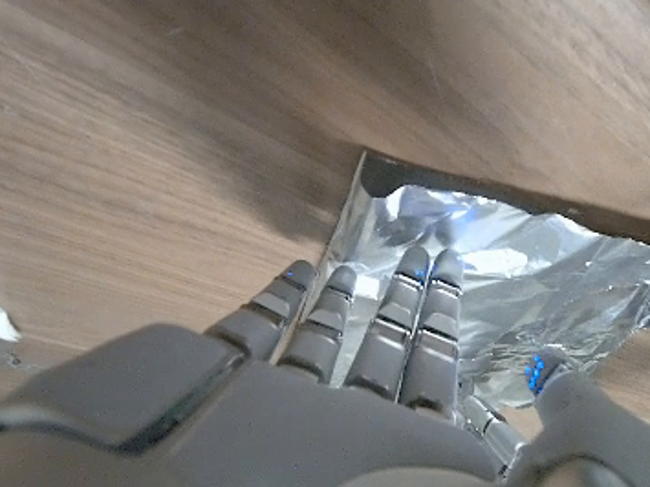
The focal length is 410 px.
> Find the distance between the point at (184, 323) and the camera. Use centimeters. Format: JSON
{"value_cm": 31.4}
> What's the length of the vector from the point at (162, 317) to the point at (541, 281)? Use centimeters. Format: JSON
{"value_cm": 25.5}
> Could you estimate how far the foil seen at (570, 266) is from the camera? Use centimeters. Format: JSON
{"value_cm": 19.2}
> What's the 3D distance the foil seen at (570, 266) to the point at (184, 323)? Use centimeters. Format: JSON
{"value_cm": 26.1}
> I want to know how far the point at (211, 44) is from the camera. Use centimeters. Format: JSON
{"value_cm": 15.0}
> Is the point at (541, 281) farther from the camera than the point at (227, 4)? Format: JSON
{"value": true}
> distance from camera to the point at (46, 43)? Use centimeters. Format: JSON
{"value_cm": 16.0}
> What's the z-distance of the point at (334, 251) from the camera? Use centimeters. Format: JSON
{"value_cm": 21.2}
